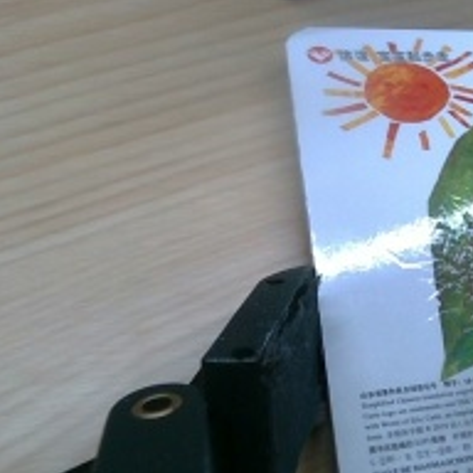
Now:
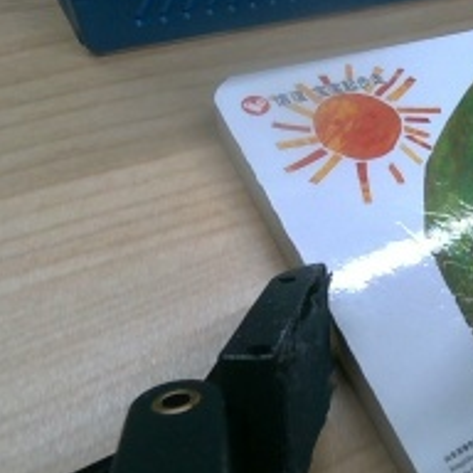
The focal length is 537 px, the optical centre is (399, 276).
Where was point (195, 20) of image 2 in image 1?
out of view
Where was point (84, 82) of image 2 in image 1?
[274, 20]
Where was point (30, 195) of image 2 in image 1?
[254, 106]
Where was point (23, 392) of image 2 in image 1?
[282, 247]
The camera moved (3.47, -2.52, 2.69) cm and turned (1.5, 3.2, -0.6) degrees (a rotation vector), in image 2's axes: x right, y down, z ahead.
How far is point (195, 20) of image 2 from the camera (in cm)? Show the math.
Match in image 1: out of view, so can't triangulate
Depth by eye ≈ 15.0 cm
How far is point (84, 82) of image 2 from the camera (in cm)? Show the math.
Match in image 1: (274, 20)
Lens distortion: small
With the camera's turn undone = (274, 20) rotated by (-1.5, -3.2, 0.6) degrees = (246, 32)
Disparity in x = 246 − 84 = 162 px
Pixels from centre = 246 − 399 = -153 px
Depth = (focal length × move right − pixels from centre × move ahead) ÷ disparity = (537 × 3.47 − (-153) × 2.69) ÷ 162 = (1863.39 − (-411.57)) ÷ 162 = 2274.96 ÷ 162 = 14.0 cm
